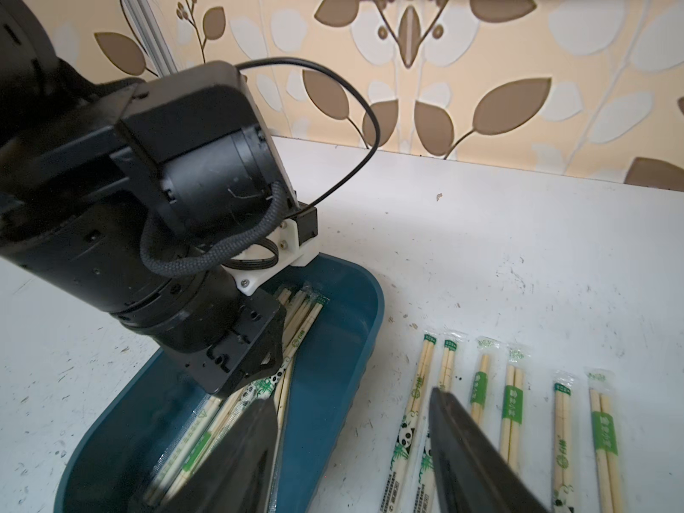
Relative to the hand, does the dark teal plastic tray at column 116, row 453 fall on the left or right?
left
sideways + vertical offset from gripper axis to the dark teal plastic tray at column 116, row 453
left 0.180 meters, down 0.142 meters
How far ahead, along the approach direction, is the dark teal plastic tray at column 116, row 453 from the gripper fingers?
around 0.070 meters
